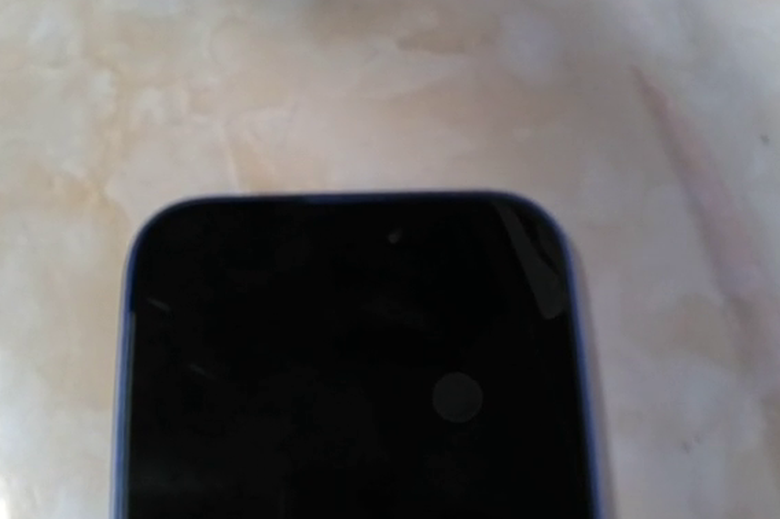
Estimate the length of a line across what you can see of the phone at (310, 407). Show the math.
Actual size: about 7.9 cm
Endpoints: (117, 407), (598, 407)
Apparent size = 598 - 117 = 481 px
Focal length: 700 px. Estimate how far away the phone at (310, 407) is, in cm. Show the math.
Depth = focal length * actual size / apparent size = 700 * 7.9 / 481 = 11.5 cm
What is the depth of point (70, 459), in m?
0.106
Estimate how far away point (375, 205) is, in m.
0.121
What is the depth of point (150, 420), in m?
0.108
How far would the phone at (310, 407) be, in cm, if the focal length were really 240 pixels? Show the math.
Depth = focal length * actual size / apparent size = 240 * 7.9 / 481 = 3.9 cm
